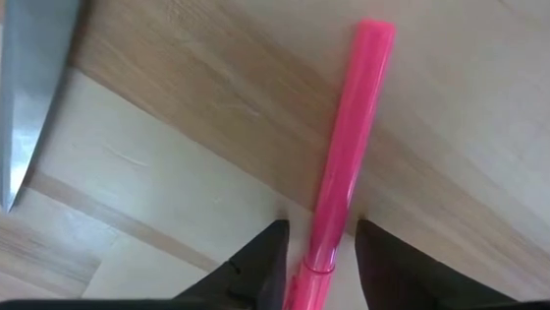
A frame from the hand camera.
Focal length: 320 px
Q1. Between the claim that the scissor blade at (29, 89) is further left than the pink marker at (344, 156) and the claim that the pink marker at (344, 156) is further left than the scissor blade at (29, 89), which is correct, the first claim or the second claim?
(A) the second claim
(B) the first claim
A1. (B)

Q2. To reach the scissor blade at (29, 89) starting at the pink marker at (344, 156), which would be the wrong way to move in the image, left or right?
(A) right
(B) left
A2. (A)

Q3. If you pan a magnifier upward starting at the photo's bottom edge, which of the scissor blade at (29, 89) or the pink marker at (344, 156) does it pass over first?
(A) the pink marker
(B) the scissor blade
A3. (A)

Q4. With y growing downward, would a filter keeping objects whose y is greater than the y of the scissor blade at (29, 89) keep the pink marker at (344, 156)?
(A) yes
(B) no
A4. (A)

